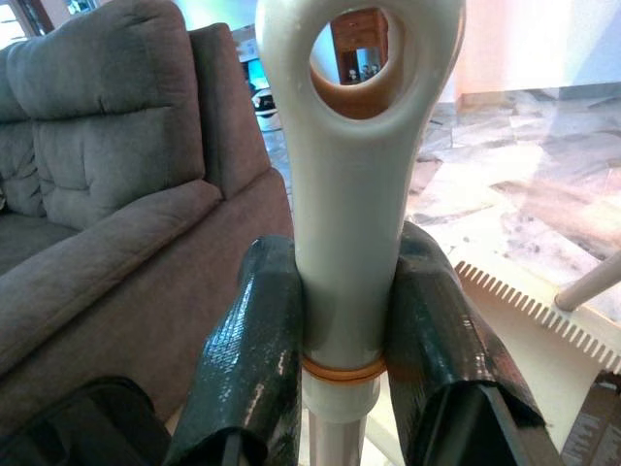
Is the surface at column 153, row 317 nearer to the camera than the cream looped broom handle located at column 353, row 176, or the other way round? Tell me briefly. The closer one is the cream looped broom handle located at column 353, row 176.
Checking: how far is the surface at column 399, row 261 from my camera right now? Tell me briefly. I'd estimate 0.081 meters.
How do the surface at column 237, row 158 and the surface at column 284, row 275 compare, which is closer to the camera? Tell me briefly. That's the surface at column 284, row 275.
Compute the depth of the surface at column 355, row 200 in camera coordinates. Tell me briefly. Roughly 0.065 meters from the viewpoint.
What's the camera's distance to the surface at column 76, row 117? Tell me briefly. The surface at column 76, row 117 sits about 0.961 meters away.
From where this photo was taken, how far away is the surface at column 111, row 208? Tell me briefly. Estimated at 0.916 meters.
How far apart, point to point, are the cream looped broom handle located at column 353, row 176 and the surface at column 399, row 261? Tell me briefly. I'd say 0.026 meters.
